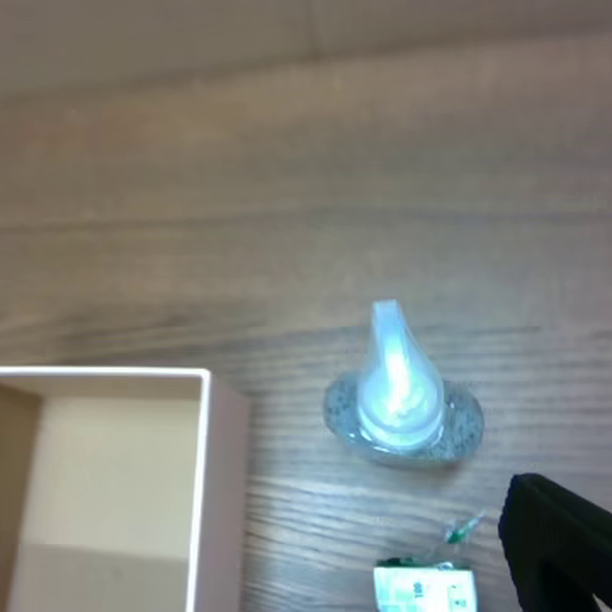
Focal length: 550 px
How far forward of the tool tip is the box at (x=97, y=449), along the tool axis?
Around 27.9cm to go.
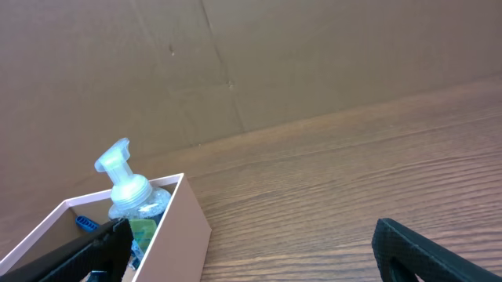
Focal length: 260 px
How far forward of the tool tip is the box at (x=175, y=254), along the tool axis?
Around 11.7cm to go.
